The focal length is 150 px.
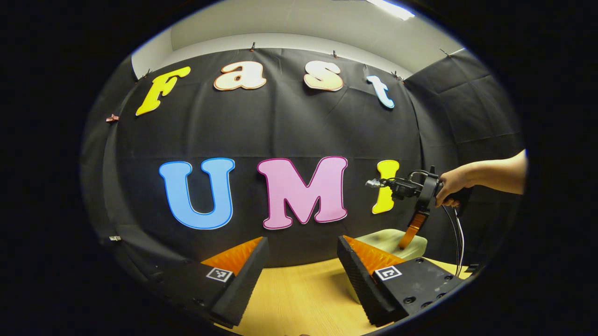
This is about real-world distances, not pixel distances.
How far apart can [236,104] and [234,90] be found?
85 millimetres

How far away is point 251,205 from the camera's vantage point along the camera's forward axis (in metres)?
0.511

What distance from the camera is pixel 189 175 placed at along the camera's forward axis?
450 millimetres

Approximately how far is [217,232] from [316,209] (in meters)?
0.416

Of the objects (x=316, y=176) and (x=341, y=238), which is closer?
(x=341, y=238)

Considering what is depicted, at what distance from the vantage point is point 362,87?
616 millimetres

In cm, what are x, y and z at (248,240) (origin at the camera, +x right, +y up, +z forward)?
(-20.3, -30.9, 51.9)

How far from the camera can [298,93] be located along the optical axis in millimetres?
541

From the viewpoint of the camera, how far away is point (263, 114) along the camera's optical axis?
50.9 cm

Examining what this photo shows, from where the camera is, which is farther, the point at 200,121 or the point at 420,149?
the point at 420,149

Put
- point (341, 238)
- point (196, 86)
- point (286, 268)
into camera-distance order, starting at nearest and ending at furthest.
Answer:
point (341, 238) < point (196, 86) < point (286, 268)

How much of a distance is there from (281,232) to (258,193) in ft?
0.665

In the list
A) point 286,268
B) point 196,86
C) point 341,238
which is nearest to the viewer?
point 341,238

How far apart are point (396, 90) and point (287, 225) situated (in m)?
1.091

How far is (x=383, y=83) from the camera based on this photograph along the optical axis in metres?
0.663

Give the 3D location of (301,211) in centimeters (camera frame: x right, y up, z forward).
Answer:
(0.8, -16.9, 54.6)

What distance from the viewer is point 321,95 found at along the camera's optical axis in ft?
1.856

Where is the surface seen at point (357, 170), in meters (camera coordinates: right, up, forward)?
(0.245, 0.008, 0.601)

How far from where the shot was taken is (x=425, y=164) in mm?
699

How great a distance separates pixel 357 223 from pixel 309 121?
548mm

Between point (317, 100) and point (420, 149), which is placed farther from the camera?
point (420, 149)

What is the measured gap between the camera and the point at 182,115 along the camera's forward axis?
1.419ft

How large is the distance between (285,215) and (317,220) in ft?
0.428
